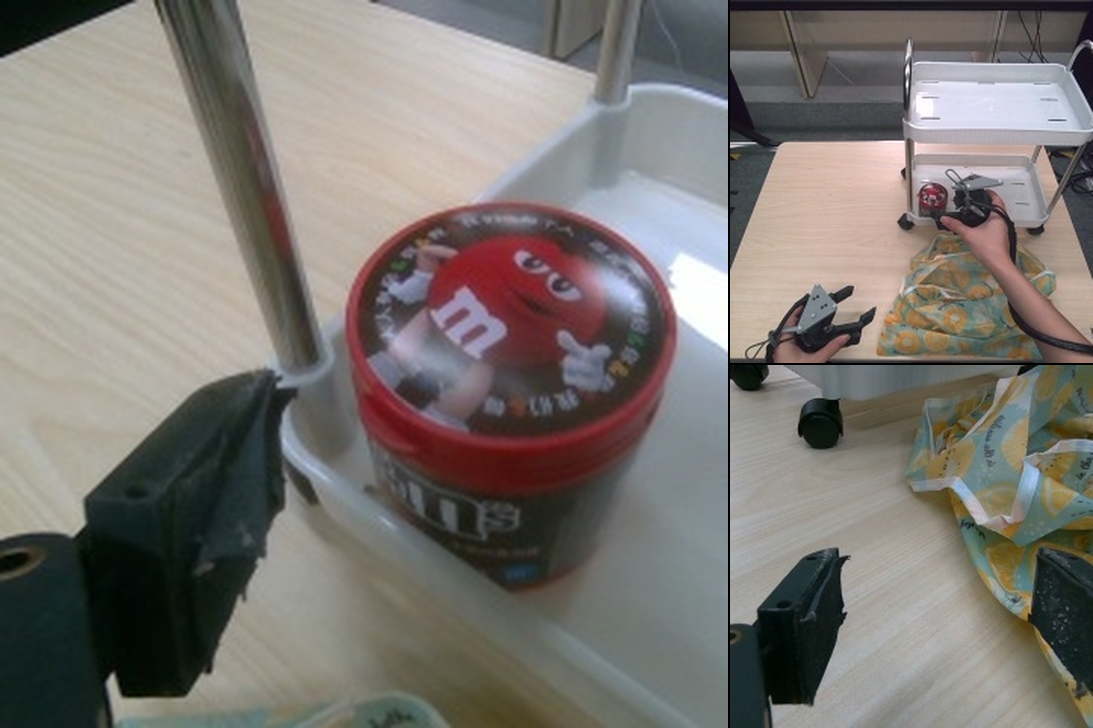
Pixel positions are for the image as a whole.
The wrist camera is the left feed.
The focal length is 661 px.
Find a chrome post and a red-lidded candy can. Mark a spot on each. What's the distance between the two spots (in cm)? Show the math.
Chrome post: pixel (247, 183), depth ~ 12.4 cm
Red-lidded candy can: pixel (510, 377), depth ~ 12.4 cm
Gap across the image ~ 6.2 cm
Depth gap = 12.4 - 12.4 = 0.0 cm
Total distance = sqrt(gap across the image**2 + depth gap**2) = sqrt(6.2**2 + 0.0**2) = 6.2 cm
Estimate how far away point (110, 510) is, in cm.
6.4
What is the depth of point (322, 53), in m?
0.434
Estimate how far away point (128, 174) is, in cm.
35.3
